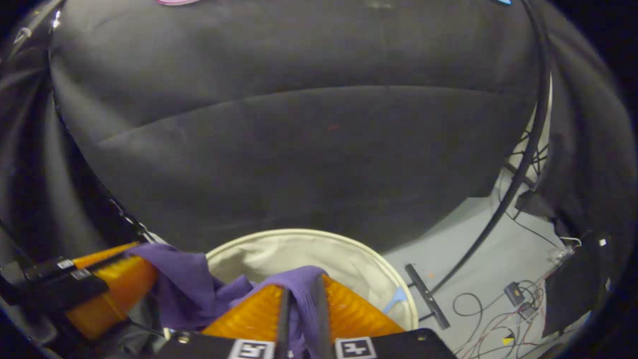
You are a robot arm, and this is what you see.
Estimate depth: the grey floor at (x=484, y=260). Use cm. A rough figure will do.
90
Estimate depth: point (x=272, y=89). Use cm. A rough figure will do.
40
Estimate depth: point (x=112, y=129). Use cm. A rough figure will do.
36
Estimate depth: point (x=404, y=220). Use cm. A rough figure will do.
71
Estimate depth: point (x=338, y=26). Use cm. A rough figure will do.
34
